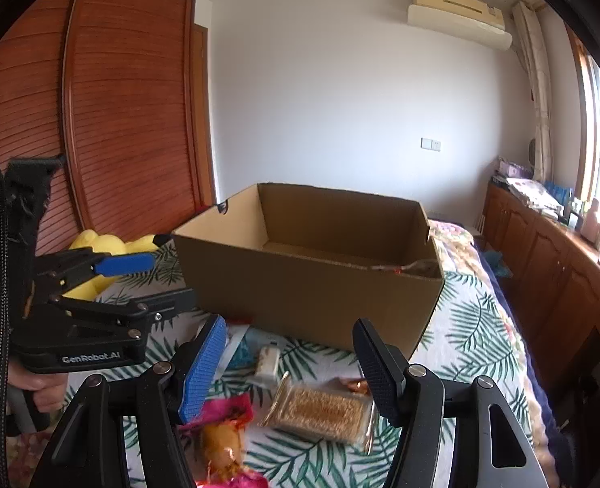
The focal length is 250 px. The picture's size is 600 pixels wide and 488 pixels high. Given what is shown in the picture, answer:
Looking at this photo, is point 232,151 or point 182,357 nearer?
point 182,357

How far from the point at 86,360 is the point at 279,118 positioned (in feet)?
6.976

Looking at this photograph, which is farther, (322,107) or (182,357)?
(322,107)

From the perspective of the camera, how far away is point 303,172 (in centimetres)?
207.3

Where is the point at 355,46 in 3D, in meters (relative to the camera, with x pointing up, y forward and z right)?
(1.536, 1.455, 0.454)

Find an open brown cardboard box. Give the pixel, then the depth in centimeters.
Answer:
(312, 290), 23.7 centimeters

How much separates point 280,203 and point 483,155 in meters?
2.008

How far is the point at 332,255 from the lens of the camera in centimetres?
45.9

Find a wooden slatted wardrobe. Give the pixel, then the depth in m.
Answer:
[126,128], 0.728 m

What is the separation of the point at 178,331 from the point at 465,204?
7.307ft

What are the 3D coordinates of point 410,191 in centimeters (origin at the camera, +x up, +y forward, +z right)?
(44.2, 189.3, 92.2)

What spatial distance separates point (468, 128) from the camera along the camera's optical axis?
1.499 meters

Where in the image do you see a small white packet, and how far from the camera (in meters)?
[267,363], 0.239 meters

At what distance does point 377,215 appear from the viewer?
409 mm

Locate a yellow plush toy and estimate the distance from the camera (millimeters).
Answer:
[106, 245], 582 millimeters

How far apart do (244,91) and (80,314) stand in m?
2.242

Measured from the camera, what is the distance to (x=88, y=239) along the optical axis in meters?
0.546

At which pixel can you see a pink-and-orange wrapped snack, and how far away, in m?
(223,444), 0.141 m

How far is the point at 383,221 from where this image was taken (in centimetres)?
41.0

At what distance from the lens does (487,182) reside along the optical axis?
1628 mm

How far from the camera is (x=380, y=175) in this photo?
75.13 inches

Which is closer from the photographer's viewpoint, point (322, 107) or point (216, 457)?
point (216, 457)
